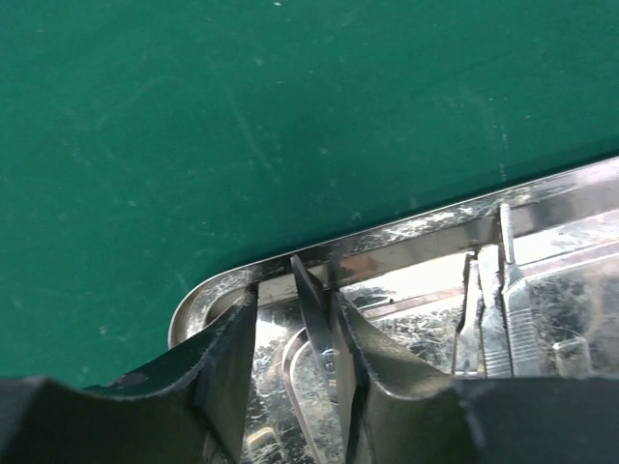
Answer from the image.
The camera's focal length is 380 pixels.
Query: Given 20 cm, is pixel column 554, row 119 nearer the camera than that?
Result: Yep.
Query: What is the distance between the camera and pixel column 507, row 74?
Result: 12.6 cm.
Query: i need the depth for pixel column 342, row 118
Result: 13.2 cm.
